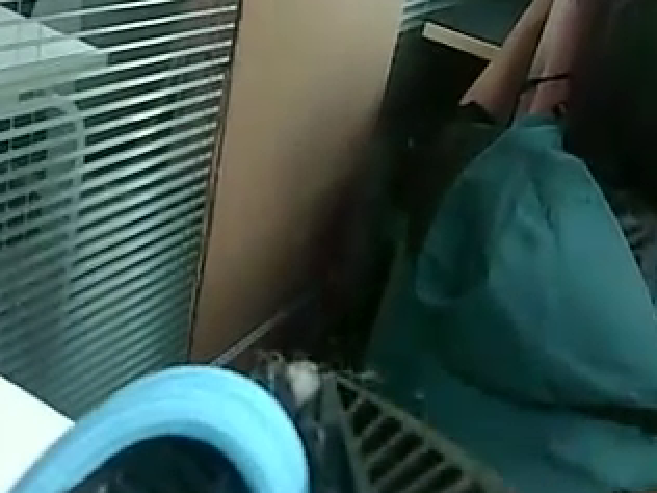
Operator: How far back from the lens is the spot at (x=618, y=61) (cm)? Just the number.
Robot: 84.2
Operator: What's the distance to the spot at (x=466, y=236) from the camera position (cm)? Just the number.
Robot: 90.1
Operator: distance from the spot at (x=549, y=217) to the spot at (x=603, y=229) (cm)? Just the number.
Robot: 4.8
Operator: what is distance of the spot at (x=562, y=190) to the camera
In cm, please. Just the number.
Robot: 84.3
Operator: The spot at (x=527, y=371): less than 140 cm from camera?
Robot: yes
